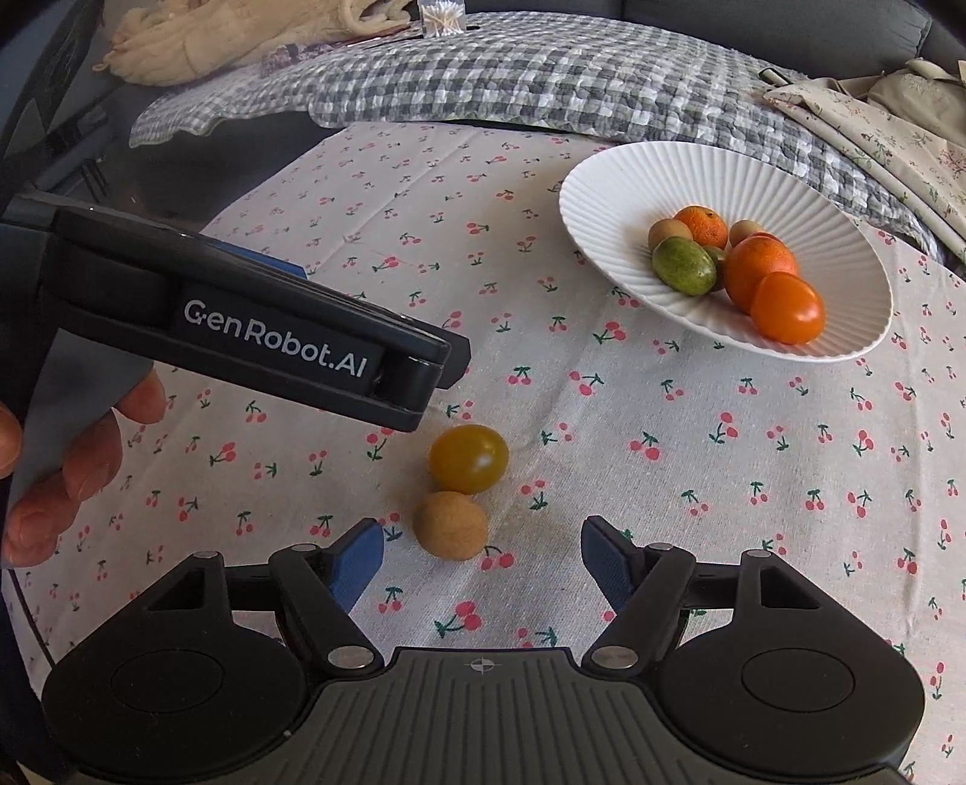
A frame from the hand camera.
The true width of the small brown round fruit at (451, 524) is 2.8 centimeters.
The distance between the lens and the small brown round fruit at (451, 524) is 16.3 centimeters.
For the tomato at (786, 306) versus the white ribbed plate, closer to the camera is the tomato.
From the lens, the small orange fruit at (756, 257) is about 18.3 centimeters away.
